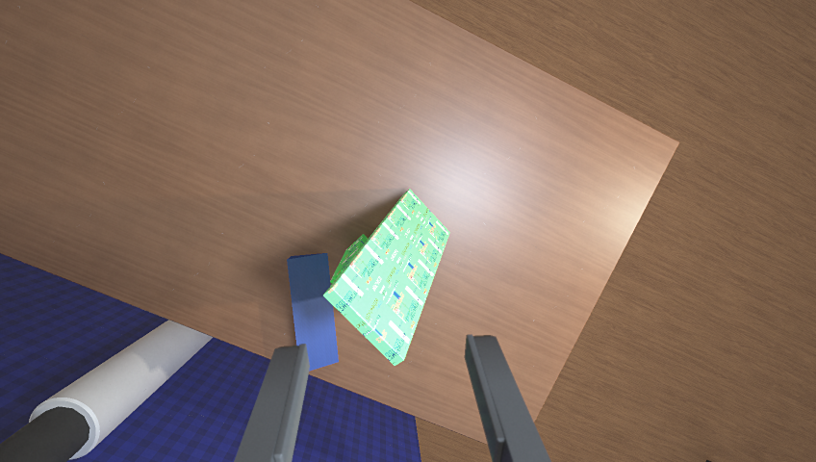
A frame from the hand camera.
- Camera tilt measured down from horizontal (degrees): 82
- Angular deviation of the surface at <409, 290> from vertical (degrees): 24
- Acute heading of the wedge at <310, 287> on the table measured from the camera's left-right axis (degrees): 86
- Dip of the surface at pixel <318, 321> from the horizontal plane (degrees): 26
